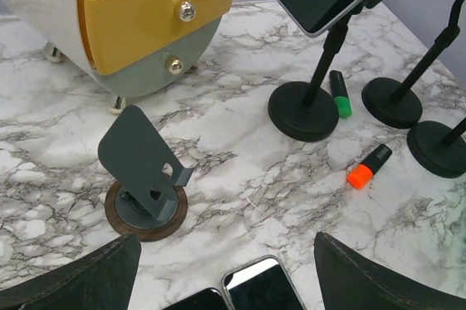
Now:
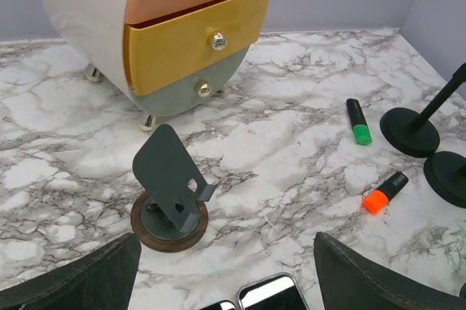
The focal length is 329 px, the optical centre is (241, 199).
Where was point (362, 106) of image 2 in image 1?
[344, 77]
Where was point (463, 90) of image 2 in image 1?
[445, 57]
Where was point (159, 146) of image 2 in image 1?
[127, 130]
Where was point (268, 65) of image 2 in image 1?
[243, 37]
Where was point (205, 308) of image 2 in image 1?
[189, 297]
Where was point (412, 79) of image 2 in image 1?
[393, 47]
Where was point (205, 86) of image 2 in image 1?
[176, 62]
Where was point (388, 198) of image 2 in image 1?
[372, 172]
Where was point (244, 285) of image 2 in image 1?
[228, 270]
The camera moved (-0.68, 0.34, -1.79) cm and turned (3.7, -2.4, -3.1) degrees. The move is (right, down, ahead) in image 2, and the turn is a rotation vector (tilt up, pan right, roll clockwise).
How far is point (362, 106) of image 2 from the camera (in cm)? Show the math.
Same point in image 1: (344, 77)
Lens distortion: small
Without the rotation = (344, 77) rotated by (-3.7, 2.4, 3.1) degrees = (363, 105)
Parallax in x = 363 − 362 = 1 px, too small to triangulate
Depth ≈ 61.6 cm
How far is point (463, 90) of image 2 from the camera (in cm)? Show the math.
Same point in image 1: (445, 57)
Lens distortion: small
Without the rotation = (445, 57) rotated by (-3.7, 2.4, 3.1) degrees = (466, 90)
Parallax in x = 466 − 463 = 3 px, too small to triangulate
Depth ≈ 73.1 cm
